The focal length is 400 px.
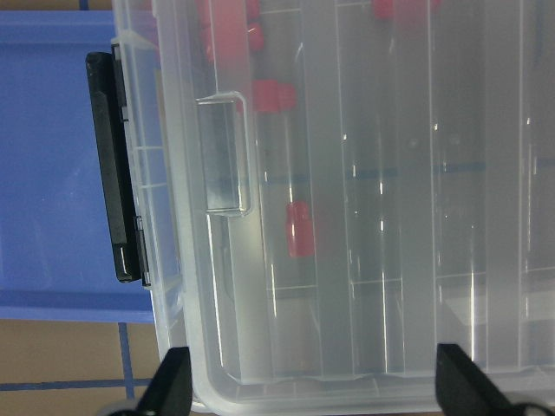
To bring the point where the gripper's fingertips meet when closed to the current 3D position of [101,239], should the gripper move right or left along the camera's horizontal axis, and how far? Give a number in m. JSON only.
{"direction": "left", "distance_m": 0.217}

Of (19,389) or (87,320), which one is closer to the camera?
(87,320)

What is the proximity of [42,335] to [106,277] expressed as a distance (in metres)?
0.111

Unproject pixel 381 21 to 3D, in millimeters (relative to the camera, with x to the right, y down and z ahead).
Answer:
(107, -198, 421)

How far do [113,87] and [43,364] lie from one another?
0.374 meters

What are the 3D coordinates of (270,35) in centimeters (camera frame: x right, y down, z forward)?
(-1.0, -18.3, 42.3)

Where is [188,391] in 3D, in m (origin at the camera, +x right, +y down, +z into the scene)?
(-0.032, 0.064, 0.142)

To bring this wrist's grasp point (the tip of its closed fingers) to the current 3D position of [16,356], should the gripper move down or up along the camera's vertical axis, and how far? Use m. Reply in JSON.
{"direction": "down", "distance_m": 0.121}

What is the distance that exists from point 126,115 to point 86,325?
304mm

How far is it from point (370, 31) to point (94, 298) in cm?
42.7

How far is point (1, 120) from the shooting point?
44.9cm

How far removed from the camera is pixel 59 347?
482mm

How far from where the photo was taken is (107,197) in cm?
30.8

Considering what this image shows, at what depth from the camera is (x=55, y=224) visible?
0.462m

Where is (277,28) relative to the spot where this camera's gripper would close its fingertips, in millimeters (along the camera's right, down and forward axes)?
(-15, -248, 262)

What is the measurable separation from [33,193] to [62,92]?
12.0cm

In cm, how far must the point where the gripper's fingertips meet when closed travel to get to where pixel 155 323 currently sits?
17.6

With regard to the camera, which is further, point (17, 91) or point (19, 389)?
point (19, 389)

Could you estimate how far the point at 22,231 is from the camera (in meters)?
0.464

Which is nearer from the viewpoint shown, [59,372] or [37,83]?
[37,83]

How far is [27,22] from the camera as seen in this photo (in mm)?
417

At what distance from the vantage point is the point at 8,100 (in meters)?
0.446

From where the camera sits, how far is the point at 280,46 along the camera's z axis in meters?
0.425

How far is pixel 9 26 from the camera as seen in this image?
41.7cm

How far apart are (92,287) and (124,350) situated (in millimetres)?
85
